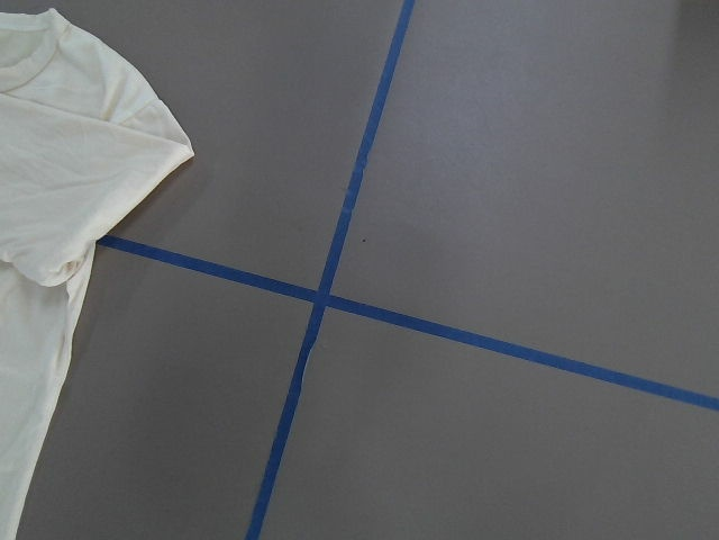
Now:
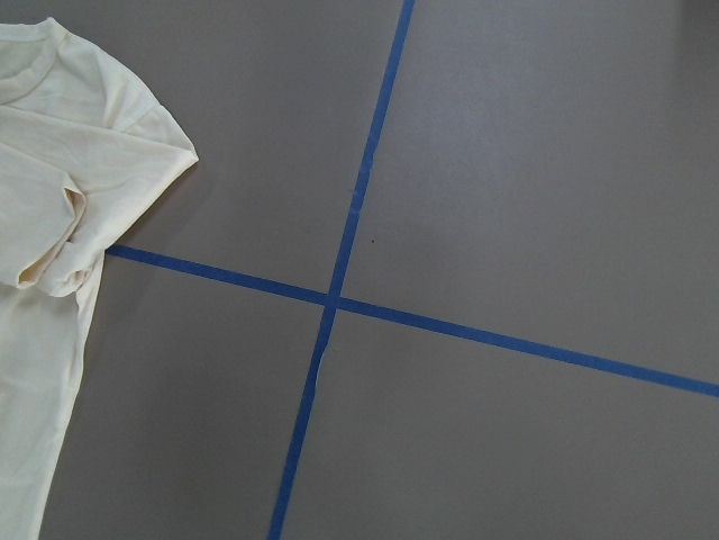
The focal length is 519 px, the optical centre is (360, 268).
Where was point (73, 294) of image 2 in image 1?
[64, 284]
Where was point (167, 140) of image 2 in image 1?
[164, 134]
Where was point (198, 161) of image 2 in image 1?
[194, 156]
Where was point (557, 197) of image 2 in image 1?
[548, 203]
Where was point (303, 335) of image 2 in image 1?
[292, 332]
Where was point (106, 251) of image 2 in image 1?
[97, 242]
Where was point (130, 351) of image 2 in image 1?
[119, 342]
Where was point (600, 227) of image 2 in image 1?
[590, 234]
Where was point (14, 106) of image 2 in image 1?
[12, 95]
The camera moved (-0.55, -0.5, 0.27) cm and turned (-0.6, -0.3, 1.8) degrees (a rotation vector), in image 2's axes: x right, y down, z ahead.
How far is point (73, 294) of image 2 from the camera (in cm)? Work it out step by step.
Same point in image 1: (64, 284)
Lens distortion: small
Corrected for the turn = (64, 284) rotated by (0.6, 0.3, -1.8) degrees = (68, 288)
Disparity in y = 288 - 294 = -6 px, too small to triangulate
Depth by eye ≈ 42.2 cm
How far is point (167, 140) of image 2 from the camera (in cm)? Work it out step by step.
Same point in image 1: (164, 134)
Lens distortion: small
Corrected for the turn = (164, 134) rotated by (0.6, 0.3, -1.8) degrees = (162, 135)
Disparity in x = 162 - 167 = -5 px, too small to triangulate
Depth by eye ≈ 44.6 cm
